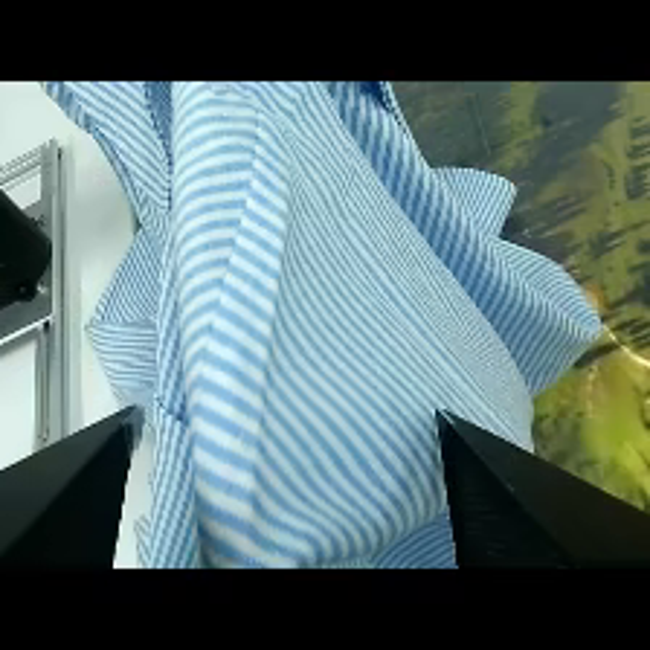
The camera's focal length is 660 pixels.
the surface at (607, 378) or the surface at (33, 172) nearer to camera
the surface at (607, 378)
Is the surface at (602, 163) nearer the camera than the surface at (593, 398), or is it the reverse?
the surface at (593, 398)
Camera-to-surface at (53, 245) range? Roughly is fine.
approximately 27 inches
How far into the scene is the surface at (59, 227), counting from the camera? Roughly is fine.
approximately 28 inches
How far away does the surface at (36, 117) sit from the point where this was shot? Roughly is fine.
approximately 37 inches
